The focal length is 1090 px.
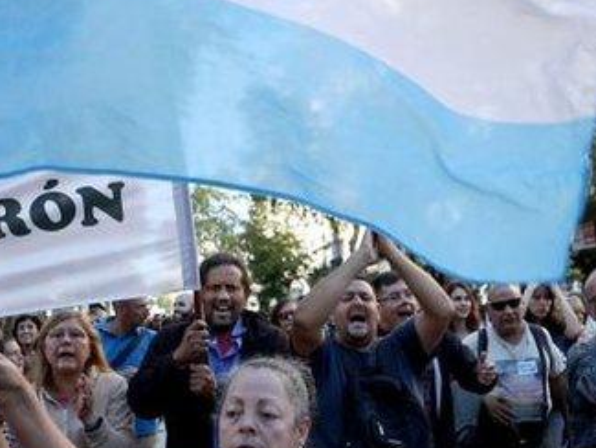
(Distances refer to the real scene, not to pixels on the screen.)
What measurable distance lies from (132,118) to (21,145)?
0.71 feet

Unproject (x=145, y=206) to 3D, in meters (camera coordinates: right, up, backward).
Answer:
(-0.56, 0.06, -3.97)

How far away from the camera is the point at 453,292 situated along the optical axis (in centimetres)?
715

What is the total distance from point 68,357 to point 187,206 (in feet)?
5.54

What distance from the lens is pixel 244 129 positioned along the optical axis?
6.99 feet

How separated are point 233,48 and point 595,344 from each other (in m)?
3.53

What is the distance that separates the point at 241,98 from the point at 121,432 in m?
3.48

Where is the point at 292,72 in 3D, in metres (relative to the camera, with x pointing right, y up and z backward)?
(-0.01, 0.31, -2.23)

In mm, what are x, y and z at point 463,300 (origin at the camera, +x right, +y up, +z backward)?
(1070, -496, -7120)

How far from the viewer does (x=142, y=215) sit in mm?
3959

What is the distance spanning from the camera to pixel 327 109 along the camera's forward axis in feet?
7.33

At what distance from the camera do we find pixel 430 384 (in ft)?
16.7

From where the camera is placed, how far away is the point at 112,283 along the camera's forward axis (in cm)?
387

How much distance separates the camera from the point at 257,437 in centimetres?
239

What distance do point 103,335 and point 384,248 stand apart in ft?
18.8

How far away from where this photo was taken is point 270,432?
241cm

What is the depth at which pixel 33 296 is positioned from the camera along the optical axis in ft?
12.3

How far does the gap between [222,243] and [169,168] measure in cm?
4804
